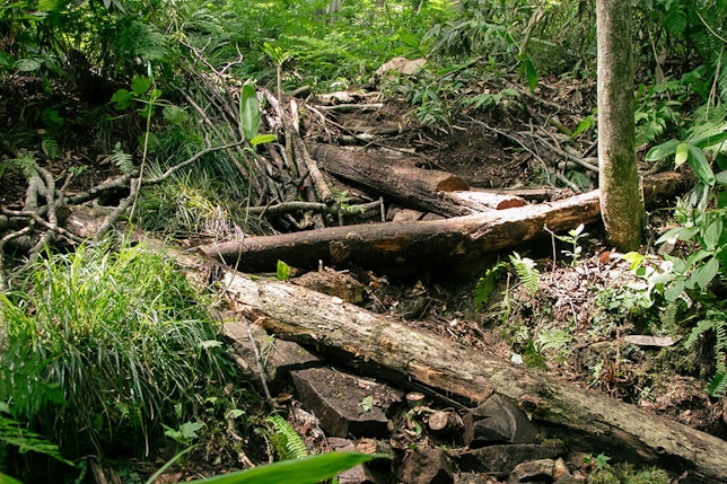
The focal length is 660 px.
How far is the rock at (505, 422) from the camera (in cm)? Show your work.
Endpoints: (465, 429), (537, 429)
Physical size ≈ 35.5 cm
Apparent size = 537 − 465 = 72 px
Depth = focal length × physical size ÷ apparent size = 660 × 35.5 ÷ 72 = 325.4 cm
